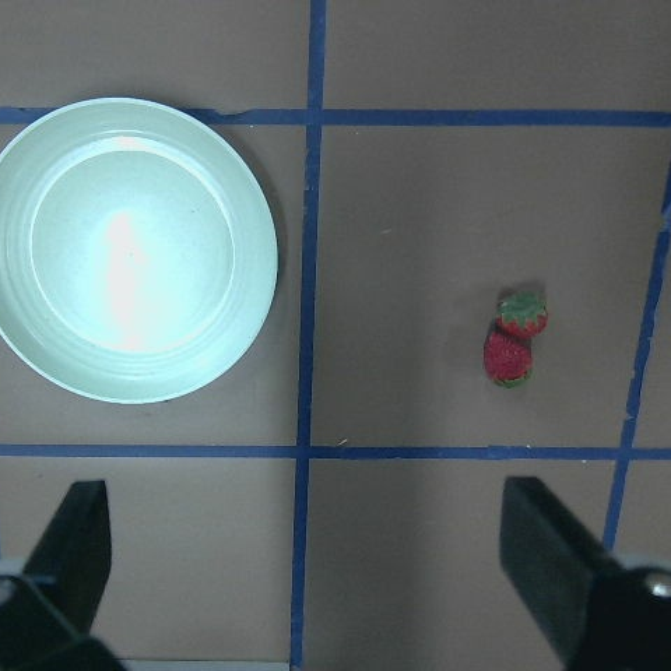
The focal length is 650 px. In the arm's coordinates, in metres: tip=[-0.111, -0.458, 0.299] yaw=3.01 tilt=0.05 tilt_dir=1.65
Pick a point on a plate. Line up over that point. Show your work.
Plate: at (126, 243)
Going straight down, the gripper lands at: (278, 278)
Error right in the image ≈ -0.102 m
Error up in the image ≈ 0.026 m
Image right, in the arm's axes = (cos(yaw), sin(yaw)) = (cos(3.01), sin(3.01)) = (-0.991, 0.131)
Image up, in the arm's axes = (-sin(yaw), cos(yaw)) = (-0.131, -0.991)
Move = error right × image right + error up × image up = -0.102 × (-0.991, 0.131) + 0.026 × (-0.131, -0.991) = (0.098, -0.039) m
Goal = tip + move = (-0.111, -0.458) + (0.098, -0.039) = (-0.013, -0.497) m
Length of the move = √(0.098² + (-0.039)²) = 0.105 m
Lined up already (within 0.02 m)? 0.105 ≥ 0.02, so no
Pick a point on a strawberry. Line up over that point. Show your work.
Strawberry: at (520, 318)
Going straight down, the gripper lands at: (278, 278)
Error right in the image ≈ 0.159 m
Error up in the image ≈ -0.025 m
Image right, in the arm's axes = (cos(yaw), sin(yaw)) = (cos(3.01), sin(3.01)) = (-0.991, 0.131)
Image up, in the arm's axes = (-sin(yaw), cos(yaw)) = (-0.131, -0.991)
Move = error right × image right + error up × image up = 0.159 × (-0.991, 0.131) + (-0.025) × (-0.131, -0.991) = (-0.154, 0.046) m
Goal = tip + move = (-0.111, -0.458) + (-0.154, 0.046) = (-0.265, -0.412) m
Length of the move = √((-0.154)² + 0.046²) = 0.161 m
Lined up already (within 0.02 m)? 0.161 ≥ 0.02, so no
